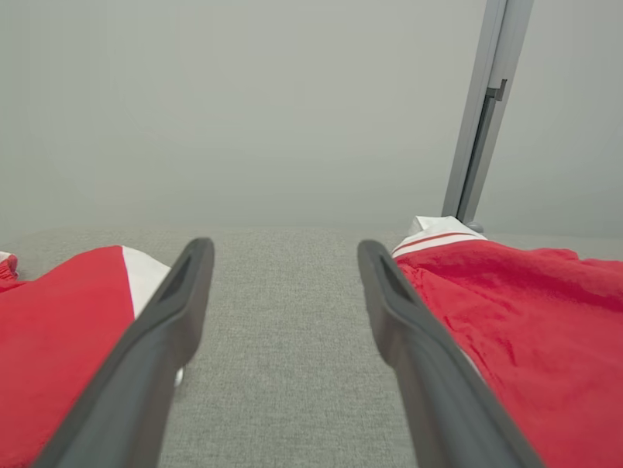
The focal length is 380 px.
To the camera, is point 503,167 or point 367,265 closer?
point 367,265

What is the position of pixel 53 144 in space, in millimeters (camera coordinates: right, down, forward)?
(-485, -167, 678)

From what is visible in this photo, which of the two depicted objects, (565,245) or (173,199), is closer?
(565,245)

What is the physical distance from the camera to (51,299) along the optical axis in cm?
25.4

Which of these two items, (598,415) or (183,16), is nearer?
(598,415)

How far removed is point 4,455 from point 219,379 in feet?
0.367

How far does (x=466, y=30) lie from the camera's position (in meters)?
0.588

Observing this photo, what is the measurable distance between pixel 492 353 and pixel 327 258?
0.546 feet

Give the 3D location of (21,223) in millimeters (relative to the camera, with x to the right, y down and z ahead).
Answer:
(-611, -22, 759)

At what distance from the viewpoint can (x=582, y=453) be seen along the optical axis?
7.78 inches

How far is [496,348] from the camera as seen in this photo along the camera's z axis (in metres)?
0.262

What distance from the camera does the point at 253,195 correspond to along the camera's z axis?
723 mm

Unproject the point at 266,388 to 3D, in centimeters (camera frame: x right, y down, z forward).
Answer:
(-2.8, 9.6, 23.4)

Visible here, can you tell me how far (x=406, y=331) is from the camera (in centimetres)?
7.9

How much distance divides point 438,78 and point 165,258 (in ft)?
1.696

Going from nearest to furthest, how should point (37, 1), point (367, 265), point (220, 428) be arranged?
point (367, 265) → point (220, 428) → point (37, 1)

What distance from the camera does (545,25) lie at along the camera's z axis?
22.92 inches

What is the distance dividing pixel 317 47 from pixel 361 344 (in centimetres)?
50.3

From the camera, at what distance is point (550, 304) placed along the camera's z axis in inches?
11.89

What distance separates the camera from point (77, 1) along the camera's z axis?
566mm

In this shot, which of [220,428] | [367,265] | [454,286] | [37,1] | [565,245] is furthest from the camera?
[37,1]

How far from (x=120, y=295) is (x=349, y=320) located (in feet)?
0.553

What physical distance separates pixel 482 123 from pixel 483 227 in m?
0.201
